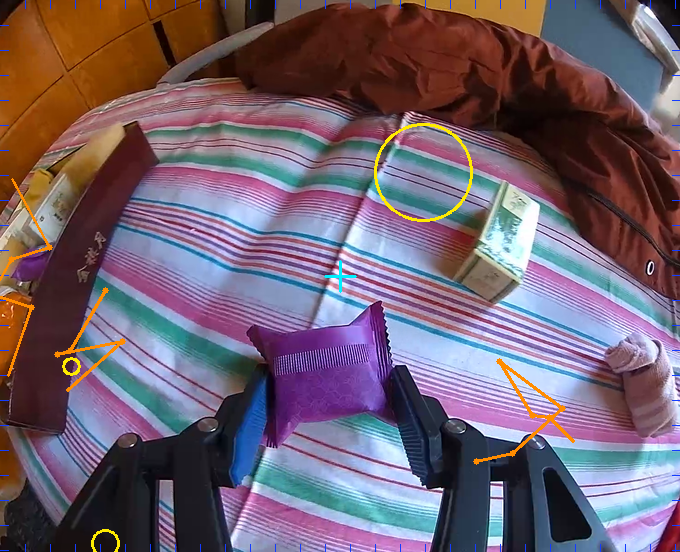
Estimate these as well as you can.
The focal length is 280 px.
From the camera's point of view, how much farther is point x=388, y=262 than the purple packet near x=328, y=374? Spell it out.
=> Fifty-six millimetres
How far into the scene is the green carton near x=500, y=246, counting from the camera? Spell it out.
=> One hundred twenty-nine millimetres
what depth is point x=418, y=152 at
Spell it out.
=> Two hundred one millimetres
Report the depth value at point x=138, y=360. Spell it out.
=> One hundred thirty-three millimetres
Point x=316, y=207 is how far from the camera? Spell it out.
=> One hundred seventy-eight millimetres
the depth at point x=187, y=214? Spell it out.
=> One hundred eighty-one millimetres
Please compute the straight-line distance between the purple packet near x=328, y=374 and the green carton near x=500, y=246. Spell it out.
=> One hundred six millimetres
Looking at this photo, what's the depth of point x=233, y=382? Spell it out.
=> One hundred twenty-seven millimetres
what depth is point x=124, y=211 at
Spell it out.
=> One hundred ninety-one millimetres
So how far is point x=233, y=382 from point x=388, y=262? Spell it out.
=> One hundred four millimetres
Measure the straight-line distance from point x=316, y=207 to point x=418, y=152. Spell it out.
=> Ninety-six millimetres
